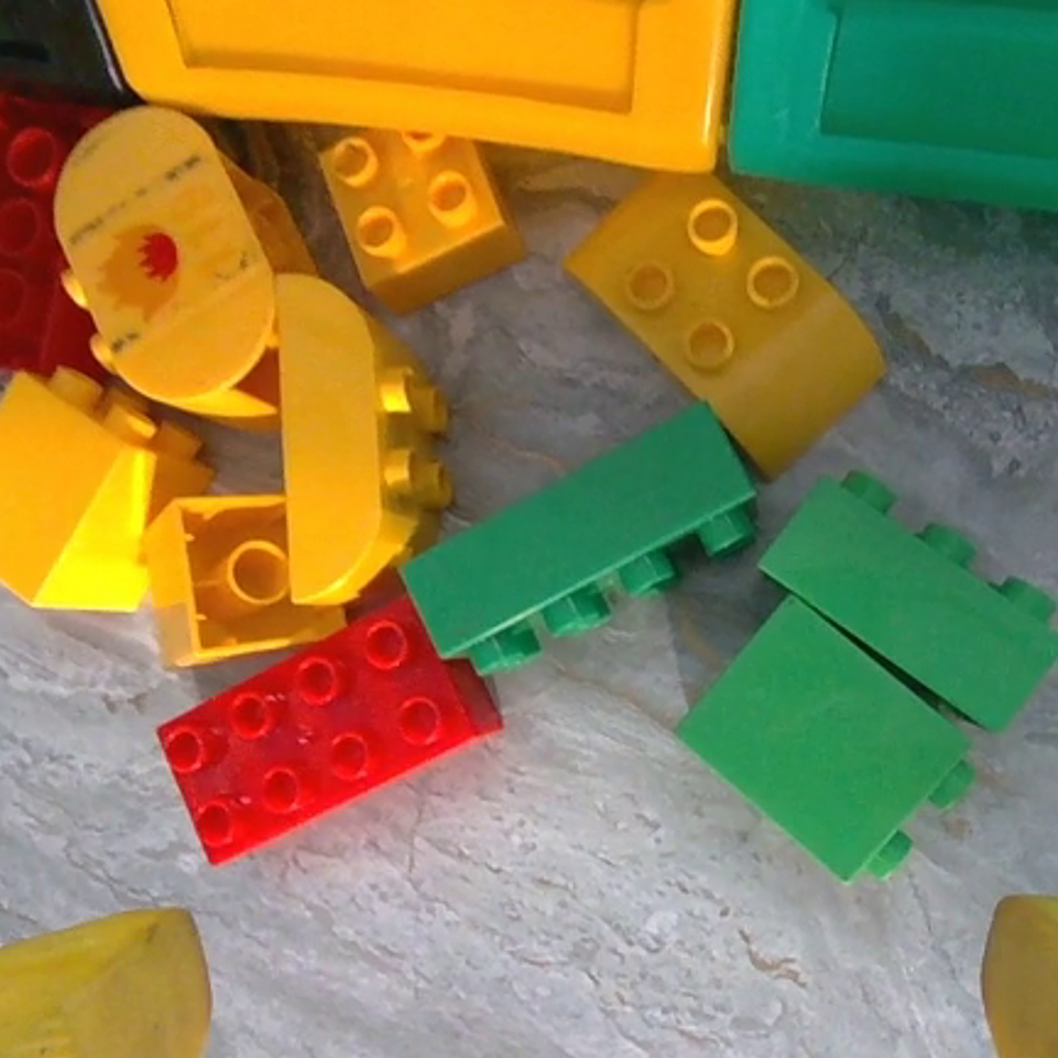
The way the red brick at (x=324, y=726) must go, vertically in the frame, to land at the yellow bin at (x=439, y=62) is up.
For the red brick at (x=324, y=726) to be centred across the width of the image, it must move to the right.
